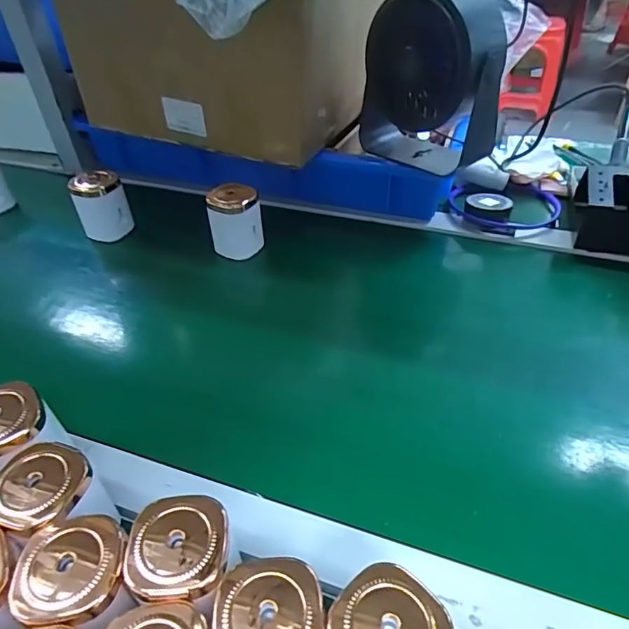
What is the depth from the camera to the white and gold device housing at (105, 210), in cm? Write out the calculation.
Edge pixels: (90, 171), (113, 242)
True span parallel to the image plane ≈ 9.6 cm
Span in the image = √((113 - 90)² + (242 - 171)²) = 75 px
Focal length ≈ 490 px
Distance from the camera = focal length · true span / span in the image = 490 · 9.6 / 75 = 62.7 cm
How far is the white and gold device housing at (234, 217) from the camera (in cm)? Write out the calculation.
Edge pixels: (234, 183), (234, 260)
True span parallel to the image plane ≈ 9.3 cm
Span in the image = 260 - 183 = 77 px
Distance from the camera = focal length · true span / span in the image = 490 · 9.3 / 77 = 59.2 cm
